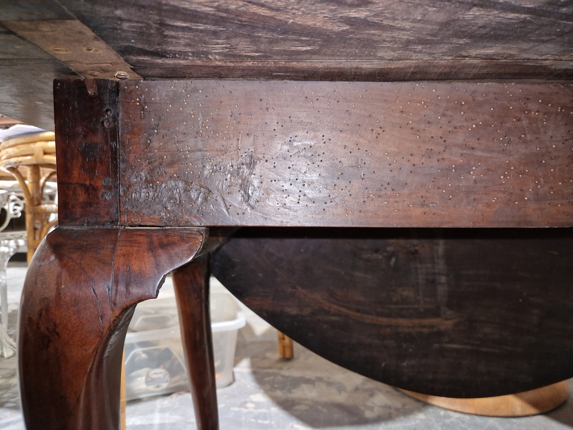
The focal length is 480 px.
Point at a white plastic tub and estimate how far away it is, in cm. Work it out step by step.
Pixel: (167, 346)
Edge pixels: (126, 368), (244, 316)
Span in the image = sqrt((244 - 126)^2 + (368 - 316)^2) = 129 px
Real span ≈ 30.0 cm
Distance = focal length * real span / span in the image = 480 * 30.0 / 129 = 111.6 cm
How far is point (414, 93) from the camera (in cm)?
49.1
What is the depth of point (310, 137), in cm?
49.1
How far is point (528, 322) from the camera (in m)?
0.736
